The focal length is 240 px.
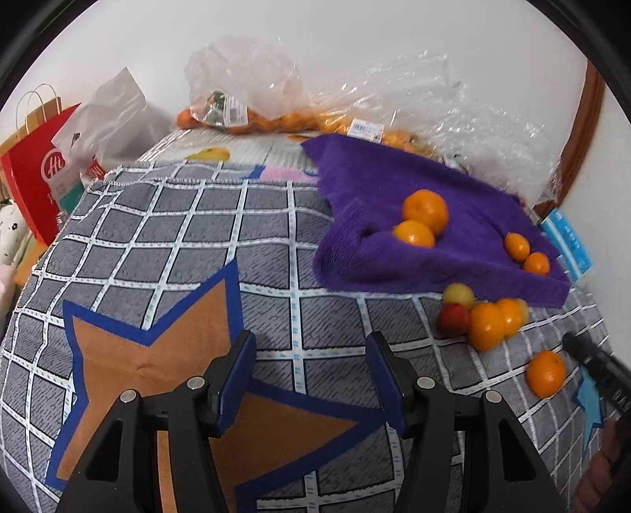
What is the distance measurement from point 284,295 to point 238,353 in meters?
0.055

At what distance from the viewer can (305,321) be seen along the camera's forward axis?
134 mm

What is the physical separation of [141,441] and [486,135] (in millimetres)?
526

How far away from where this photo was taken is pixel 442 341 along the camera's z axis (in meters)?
0.138

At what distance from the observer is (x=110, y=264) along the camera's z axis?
12.9 centimetres

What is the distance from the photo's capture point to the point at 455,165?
1.109 ft

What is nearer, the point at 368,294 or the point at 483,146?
the point at 368,294

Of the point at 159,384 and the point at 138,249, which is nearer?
the point at 159,384

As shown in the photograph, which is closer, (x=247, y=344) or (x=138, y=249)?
(x=247, y=344)

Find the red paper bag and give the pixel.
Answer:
(39, 174)

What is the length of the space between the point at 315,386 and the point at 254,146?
0.289 metres

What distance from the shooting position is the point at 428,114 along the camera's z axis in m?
0.330

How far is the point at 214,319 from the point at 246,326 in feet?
0.059

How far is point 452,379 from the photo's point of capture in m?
0.120

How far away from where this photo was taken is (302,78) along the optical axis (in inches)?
13.42

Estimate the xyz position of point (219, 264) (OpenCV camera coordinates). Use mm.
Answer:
(-58, -6, 147)

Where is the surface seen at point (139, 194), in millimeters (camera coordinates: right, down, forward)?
(-159, -74, 175)

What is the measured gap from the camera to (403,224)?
6.55 inches
